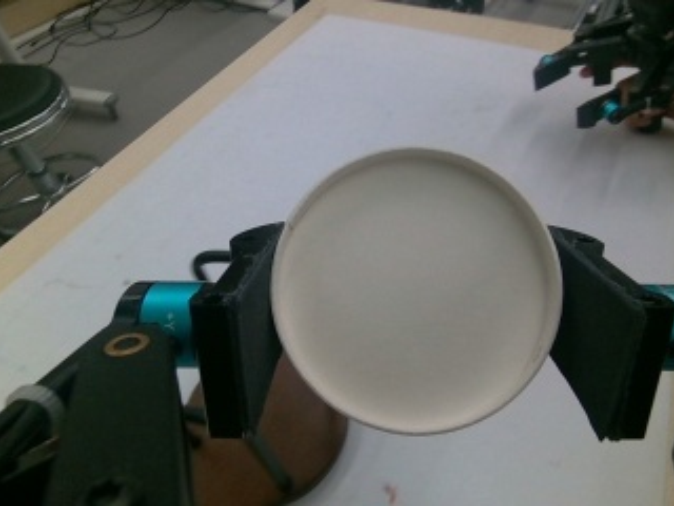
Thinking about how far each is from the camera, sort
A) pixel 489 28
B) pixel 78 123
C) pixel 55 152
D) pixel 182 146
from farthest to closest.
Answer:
pixel 78 123
pixel 55 152
pixel 489 28
pixel 182 146

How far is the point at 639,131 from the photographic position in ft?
1.525

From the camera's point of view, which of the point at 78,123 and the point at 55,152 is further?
the point at 78,123

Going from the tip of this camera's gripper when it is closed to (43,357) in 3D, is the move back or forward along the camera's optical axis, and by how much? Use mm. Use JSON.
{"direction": "forward", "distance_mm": 242}

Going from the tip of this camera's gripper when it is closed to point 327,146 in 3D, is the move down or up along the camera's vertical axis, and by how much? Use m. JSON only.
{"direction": "up", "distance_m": 0.121}

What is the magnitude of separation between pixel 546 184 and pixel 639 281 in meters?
0.124

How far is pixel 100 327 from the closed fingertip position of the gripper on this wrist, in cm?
32.8

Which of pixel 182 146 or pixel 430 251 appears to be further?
pixel 182 146

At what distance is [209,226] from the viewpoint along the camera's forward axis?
427 millimetres

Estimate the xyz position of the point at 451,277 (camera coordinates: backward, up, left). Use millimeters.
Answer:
(-85, -5, -22)

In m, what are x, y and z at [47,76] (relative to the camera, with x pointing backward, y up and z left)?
(-1.055, 0.389, 0.638)

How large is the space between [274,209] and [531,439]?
0.285 meters

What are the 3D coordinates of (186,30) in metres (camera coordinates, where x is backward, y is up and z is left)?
(-2.047, 0.974, 0.656)

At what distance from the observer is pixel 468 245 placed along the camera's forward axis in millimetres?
85

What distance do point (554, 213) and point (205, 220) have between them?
320mm

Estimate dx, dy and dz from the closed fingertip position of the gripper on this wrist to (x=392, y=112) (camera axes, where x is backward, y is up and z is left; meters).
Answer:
(-0.406, 0.167, -0.046)

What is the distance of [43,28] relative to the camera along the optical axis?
7.118ft

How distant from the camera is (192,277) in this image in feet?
1.279

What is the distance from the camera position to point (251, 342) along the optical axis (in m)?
0.081

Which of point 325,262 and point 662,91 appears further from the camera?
point 662,91

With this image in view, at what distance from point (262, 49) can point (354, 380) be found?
25.57 inches

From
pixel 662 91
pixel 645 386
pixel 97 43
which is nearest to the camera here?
pixel 645 386

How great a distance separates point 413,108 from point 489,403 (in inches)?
19.13

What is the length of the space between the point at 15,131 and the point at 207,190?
2.503ft

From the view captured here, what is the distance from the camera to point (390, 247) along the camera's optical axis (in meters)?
0.086

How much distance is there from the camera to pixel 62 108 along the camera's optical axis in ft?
3.410

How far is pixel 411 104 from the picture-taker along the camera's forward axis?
20.72 inches
